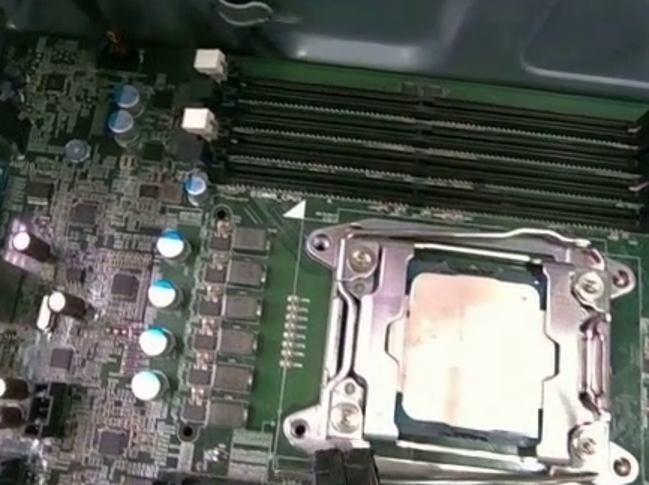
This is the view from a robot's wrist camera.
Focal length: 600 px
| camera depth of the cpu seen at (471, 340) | 17.4 cm |
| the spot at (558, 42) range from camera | 18.3 cm |
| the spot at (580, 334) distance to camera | 17.8 cm |
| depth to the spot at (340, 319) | 17.8 cm |
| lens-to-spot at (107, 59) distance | 20.1 cm |
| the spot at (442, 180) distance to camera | 19.3 cm |
